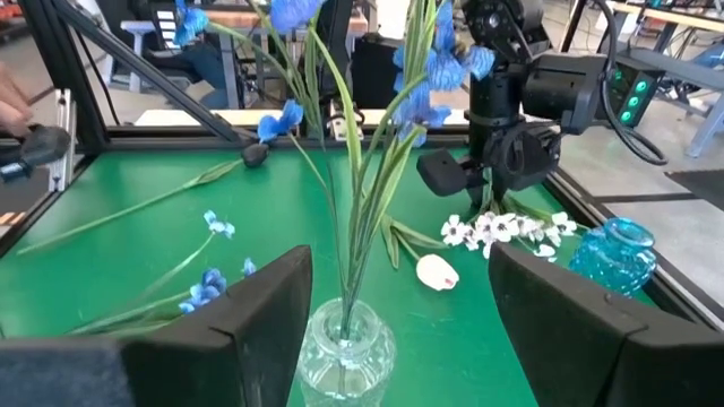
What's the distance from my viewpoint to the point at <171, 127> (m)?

In camera coordinates, the point at <171, 127> has a depth of 0.655 meters.

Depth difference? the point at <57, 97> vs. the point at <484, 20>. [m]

The extra depth of the point at <57, 97> over the point at <484, 20> is 0.171 meters.

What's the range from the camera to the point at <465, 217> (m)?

In camera coordinates, the point at <465, 217> has a depth of 0.508 meters.

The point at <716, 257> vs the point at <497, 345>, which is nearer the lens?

In the depth comparison of the point at <716, 257> and the point at <497, 345>, the closer one is the point at <497, 345>.

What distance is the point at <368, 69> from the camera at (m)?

The camera is separated from the point at <368, 69> by 2.408 meters.

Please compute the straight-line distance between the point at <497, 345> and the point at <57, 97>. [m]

The point at <497, 345> and the point at <57, 97> sit about 0.683 meters from each other.

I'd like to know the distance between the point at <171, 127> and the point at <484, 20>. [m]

The point at <484, 20> lies at a distance from the point at <171, 127> of about 0.547 meters.

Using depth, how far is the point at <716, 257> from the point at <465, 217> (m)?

Measured point to point, the point at <716, 257> and the point at <465, 217> are 2.028 meters apart.

